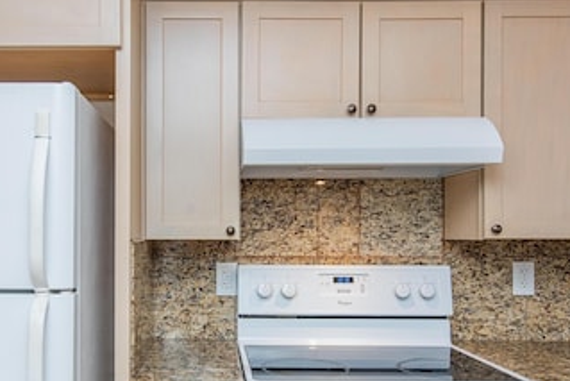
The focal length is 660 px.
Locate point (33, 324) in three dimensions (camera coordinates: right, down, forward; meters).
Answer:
(-0.56, 0.30, 1.40)

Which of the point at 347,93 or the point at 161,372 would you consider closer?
the point at 161,372

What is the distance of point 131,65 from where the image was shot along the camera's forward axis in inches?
69.2

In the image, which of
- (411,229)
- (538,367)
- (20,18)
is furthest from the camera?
(411,229)

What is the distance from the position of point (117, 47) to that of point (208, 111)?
424mm

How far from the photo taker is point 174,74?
6.77 ft

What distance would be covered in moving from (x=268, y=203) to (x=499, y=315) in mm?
914

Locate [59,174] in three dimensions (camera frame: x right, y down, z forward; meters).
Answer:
(-0.51, -0.04, 1.45)

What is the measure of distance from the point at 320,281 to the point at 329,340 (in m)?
0.20

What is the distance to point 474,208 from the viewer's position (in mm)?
2206

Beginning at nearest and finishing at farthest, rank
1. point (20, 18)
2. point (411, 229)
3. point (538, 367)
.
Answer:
point (20, 18) < point (538, 367) < point (411, 229)

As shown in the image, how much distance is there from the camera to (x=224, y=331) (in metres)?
2.32

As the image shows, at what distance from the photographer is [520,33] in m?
2.19

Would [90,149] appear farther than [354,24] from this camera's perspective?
No

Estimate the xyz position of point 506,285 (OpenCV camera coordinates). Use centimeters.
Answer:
(78, 34, 247)

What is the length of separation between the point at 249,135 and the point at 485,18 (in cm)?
83

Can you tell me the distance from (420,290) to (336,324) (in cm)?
31

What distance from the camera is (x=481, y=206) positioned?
2.17 metres

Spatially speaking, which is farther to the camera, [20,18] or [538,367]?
[538,367]

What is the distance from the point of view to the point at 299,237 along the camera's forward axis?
238 centimetres

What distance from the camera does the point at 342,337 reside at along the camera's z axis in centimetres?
230

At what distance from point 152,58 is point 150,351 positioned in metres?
0.93

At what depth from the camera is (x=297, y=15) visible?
212 cm
